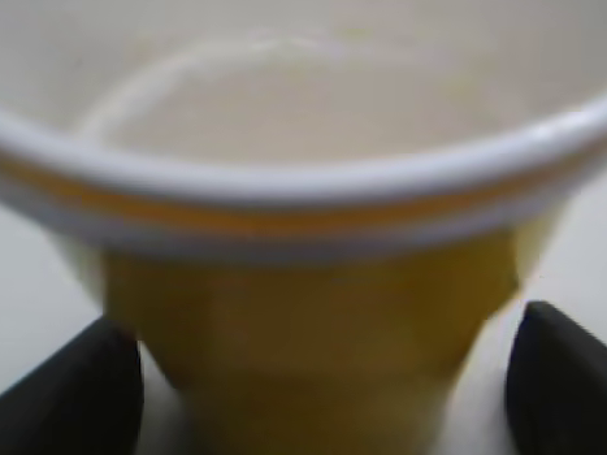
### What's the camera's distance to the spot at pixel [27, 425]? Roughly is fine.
roughly 8 cm

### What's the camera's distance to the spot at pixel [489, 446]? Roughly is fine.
roughly 12 cm

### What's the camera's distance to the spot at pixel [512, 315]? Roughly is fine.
roughly 13 cm

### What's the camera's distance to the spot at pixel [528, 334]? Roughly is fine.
roughly 11 cm

